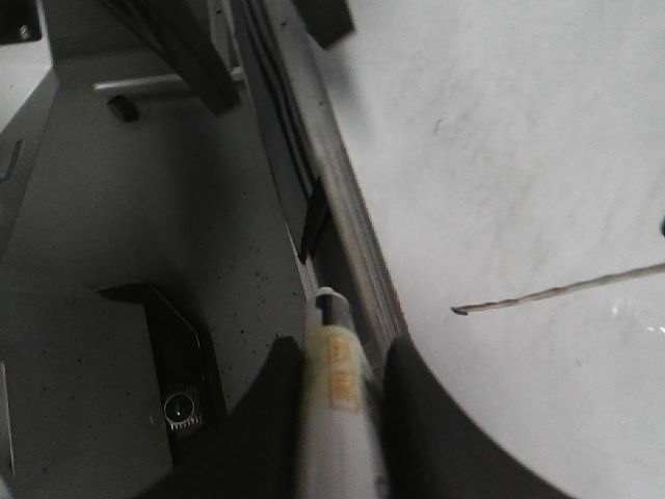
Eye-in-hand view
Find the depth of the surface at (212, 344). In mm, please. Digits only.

1150

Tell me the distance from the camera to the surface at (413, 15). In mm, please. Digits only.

276

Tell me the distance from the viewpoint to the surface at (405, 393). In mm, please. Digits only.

84

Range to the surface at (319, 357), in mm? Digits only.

101

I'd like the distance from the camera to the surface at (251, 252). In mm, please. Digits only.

1225

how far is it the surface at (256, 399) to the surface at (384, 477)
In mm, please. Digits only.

29

